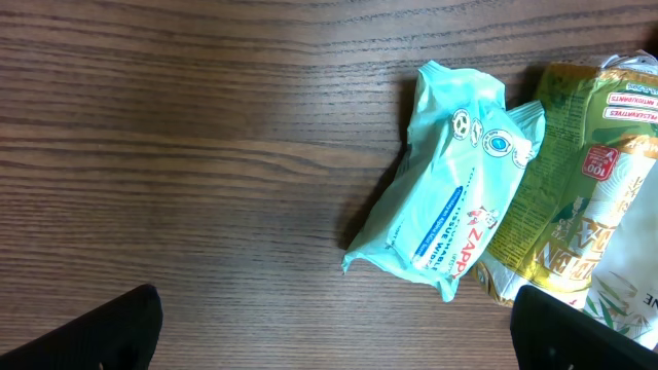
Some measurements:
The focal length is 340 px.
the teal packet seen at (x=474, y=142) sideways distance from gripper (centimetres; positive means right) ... 7.0
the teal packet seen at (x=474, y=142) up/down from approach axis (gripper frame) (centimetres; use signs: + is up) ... 2.1
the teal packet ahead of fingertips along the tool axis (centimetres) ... 8.2
